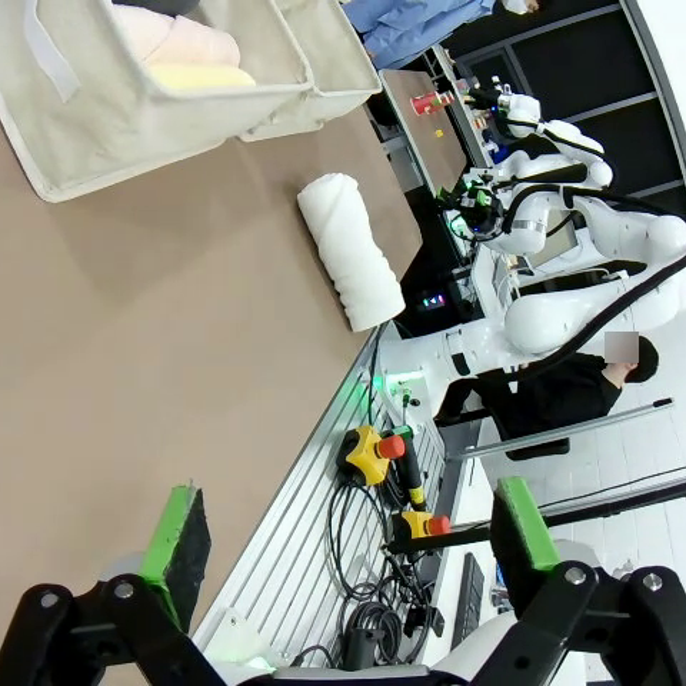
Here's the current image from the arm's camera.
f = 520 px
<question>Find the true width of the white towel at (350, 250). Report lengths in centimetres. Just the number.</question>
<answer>7.3</answer>
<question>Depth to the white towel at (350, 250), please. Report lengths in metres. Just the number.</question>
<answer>0.657</answer>
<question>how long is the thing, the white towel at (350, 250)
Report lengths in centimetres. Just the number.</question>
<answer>20.7</answer>
